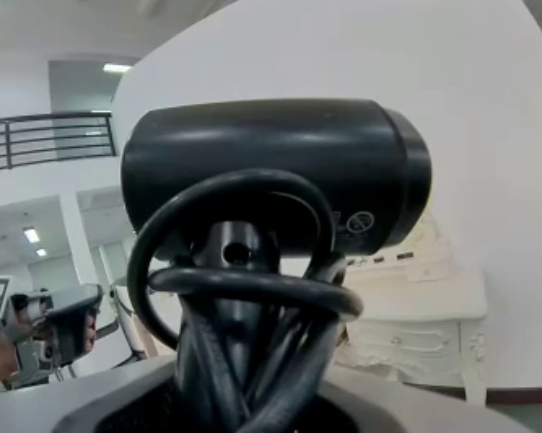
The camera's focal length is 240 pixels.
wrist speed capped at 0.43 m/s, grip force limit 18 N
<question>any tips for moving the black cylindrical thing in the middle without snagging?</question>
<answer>mind the looped cable</answer>
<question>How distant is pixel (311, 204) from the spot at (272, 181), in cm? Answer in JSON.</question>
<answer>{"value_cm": 1.9}</answer>
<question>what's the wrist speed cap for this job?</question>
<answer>0.43 m/s</answer>
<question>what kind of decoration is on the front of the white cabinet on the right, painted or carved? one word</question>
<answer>Carved</answer>
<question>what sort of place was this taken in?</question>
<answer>It's an indoor space with white walls and a railed upper level.</answer>
